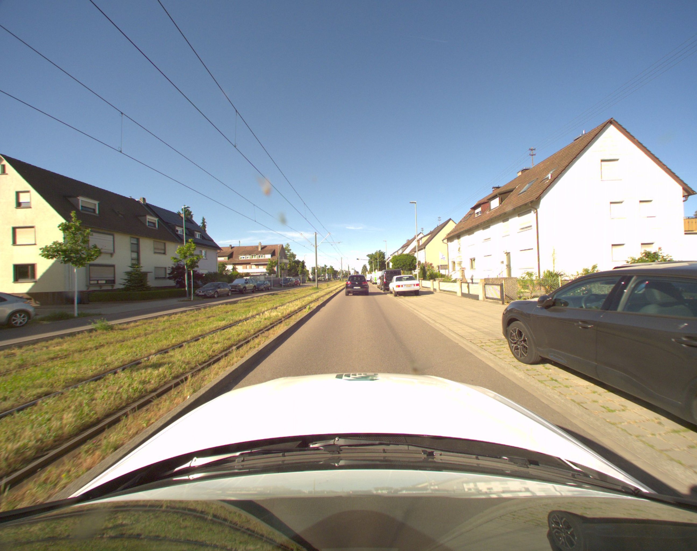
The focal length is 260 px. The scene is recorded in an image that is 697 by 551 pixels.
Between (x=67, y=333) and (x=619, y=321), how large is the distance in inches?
482

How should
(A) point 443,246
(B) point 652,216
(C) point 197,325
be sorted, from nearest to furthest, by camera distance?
(C) point 197,325, (B) point 652,216, (A) point 443,246

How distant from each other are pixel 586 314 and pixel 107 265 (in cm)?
3223

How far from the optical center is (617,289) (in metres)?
2.78

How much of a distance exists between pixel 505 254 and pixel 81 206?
36.4 meters

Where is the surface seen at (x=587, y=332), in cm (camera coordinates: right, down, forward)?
(267, 66, 297)

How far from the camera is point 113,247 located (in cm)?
2429

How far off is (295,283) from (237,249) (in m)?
37.3

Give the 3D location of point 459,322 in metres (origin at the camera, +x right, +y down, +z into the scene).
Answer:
(3.14, 1.41, 7.72)

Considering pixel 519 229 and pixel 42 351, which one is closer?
pixel 42 351

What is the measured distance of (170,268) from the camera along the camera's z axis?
3173 cm

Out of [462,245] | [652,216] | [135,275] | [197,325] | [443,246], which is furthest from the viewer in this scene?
[443,246]

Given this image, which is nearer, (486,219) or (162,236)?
(486,219)

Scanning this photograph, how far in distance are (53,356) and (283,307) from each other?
791 cm

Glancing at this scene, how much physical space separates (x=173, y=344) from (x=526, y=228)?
2140 cm

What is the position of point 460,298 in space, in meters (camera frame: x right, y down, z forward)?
(5.89, 1.33, 14.32)

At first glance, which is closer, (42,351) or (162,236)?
(42,351)

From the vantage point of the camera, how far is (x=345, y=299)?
56.8ft

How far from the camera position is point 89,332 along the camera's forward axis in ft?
26.2

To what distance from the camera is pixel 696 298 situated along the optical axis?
2.11 meters

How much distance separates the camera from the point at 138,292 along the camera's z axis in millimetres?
20261

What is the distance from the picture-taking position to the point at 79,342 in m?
6.66

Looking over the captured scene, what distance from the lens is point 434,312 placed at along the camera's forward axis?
9940mm
